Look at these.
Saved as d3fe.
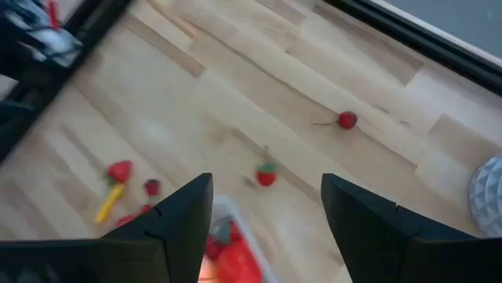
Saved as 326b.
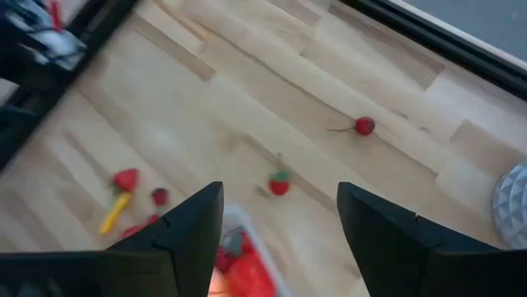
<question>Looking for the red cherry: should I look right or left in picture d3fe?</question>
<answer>right</answer>
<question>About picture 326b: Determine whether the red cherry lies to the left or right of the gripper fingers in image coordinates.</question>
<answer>right</answer>
